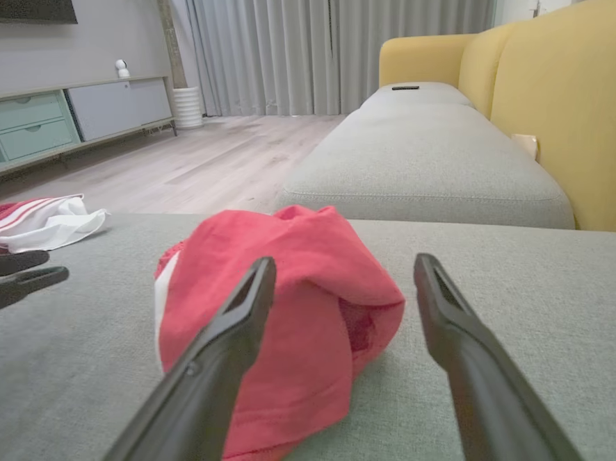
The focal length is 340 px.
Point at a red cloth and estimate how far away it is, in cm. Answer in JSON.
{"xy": [337, 309], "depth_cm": 16.8}
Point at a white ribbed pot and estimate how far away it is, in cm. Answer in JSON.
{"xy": [186, 95], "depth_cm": 319.0}
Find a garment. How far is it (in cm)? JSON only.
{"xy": [41, 223], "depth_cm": 41.9}
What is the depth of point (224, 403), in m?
0.072
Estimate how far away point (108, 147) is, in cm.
273.8
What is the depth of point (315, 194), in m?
0.647
